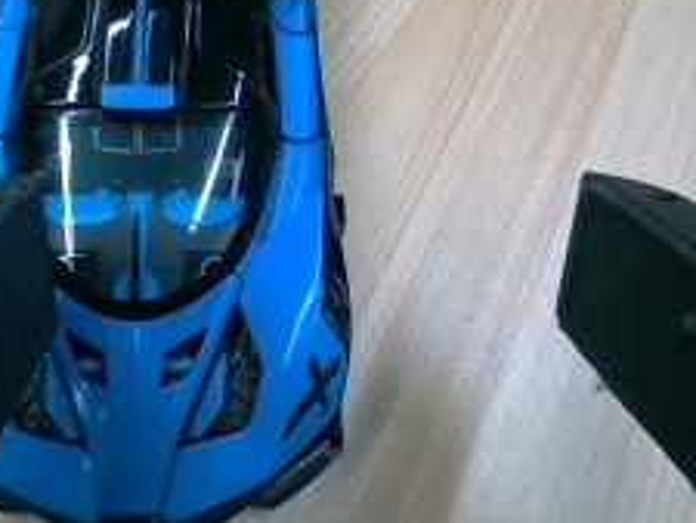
Checking: how far is the car at (146, 215) from the point at (187, 66)? -> Estimated: 3 cm.
Estimate depth: the car at (146, 215). -> Looks like 10 cm.
Give me the direct distance from the point at (474, 456) to the point at (474, 10). -> ~10 cm
